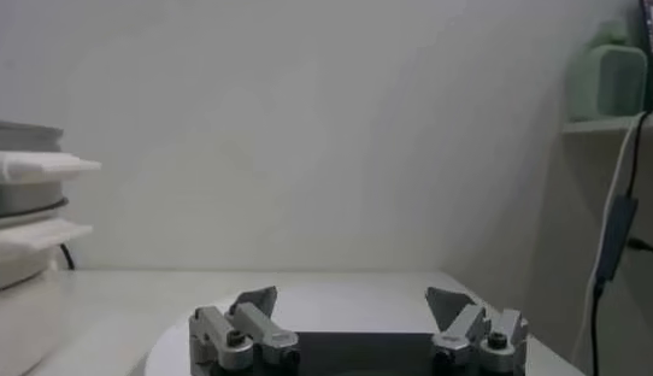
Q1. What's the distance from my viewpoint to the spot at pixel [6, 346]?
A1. About 32.6 cm.

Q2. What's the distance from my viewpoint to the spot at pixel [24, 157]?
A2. About 30.9 cm.

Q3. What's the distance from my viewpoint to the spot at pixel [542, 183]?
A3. About 73.9 cm.

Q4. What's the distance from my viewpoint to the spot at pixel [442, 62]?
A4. About 69.2 cm.

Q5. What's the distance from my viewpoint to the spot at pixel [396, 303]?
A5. About 56.4 cm.

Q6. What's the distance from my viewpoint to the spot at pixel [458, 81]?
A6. About 69.8 cm.

